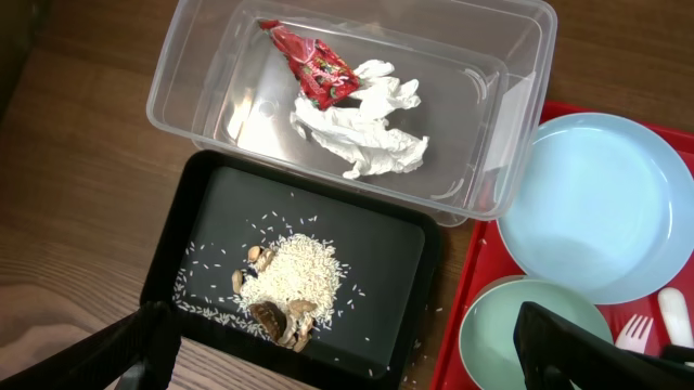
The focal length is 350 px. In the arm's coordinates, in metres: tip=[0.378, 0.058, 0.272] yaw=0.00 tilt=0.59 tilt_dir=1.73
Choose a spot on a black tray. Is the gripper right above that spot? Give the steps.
Black tray: pixel (232, 191)
Going straight down, the gripper lands at: (374, 262)
Offset right in the picture ≈ -0.158 m
Offset up in the picture ≈ 0.077 m
Picture right, in the arm's axes = (cos(yaw), sin(yaw)) = (cos(0.00), sin(0.00)) = (1.000, 0.000)
Picture up, in the arm's axes = (-sin(yaw), cos(yaw)) = (0.000, 1.000)
Move = offset right · picture right + offset up · picture up = -0.158 · (1.000, 0.000) + 0.077 · (0.000, 1.000) = (-0.158, 0.077) m
Target = tip + move = (0.378, 0.058) + (-0.158, 0.077) = (0.220, 0.135) m
Length of the move = √((-0.158)² + 0.077²) = 0.176 m
Lined up (within 0.02 m)? 0.176 ≥ 0.02, so no
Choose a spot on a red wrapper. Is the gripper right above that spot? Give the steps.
Red wrapper: pixel (326, 77)
Going straight down, the gripper lands at: (374, 262)
Offset right in the picture ≈ -0.048 m
Offset up in the picture ≈ 0.191 m
Picture right, in the arm's axes = (cos(yaw), sin(yaw)) = (cos(0.00), sin(0.00)) = (1.000, 0.000)
Picture up, in the arm's axes = (-sin(yaw), cos(yaw)) = (0.000, 1.000)
Move = offset right · picture right + offset up · picture up = -0.048 · (1.000, 0.000) + 0.191 · (0.000, 1.000) = (-0.048, 0.191) m
Target = tip + move = (0.378, 0.058) + (-0.048, 0.191) = (0.330, 0.249) m
Length of the move = √((-0.048)² + 0.191²) = 0.197 m
Lined up (within 0.02 m)? 0.197 ≥ 0.02, so no
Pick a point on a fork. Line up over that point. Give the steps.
Fork: pixel (632, 339)
Going straight down, the gripper lands at: (374, 262)
Offset right in the picture ≈ 0.247 m
Offset up in the picture ≈ -0.069 m
Picture right, in the arm's axes = (cos(yaw), sin(yaw)) = (cos(0.00), sin(0.00)) = (1.000, 0.000)
Picture up, in the arm's axes = (-sin(yaw), cos(yaw)) = (0.000, 1.000)
Move = offset right · picture right + offset up · picture up = 0.247 · (1.000, 0.000) + (-0.069) · (0.000, 1.000) = (0.247, -0.069) m
Target = tip + move = (0.378, 0.058) + (0.247, -0.069) = (0.625, -0.011) m
Length of the move = √(0.247² + (-0.069)²) = 0.256 m
Lined up before the move (within 0.02 m)? 0.256 ≥ 0.02, so no
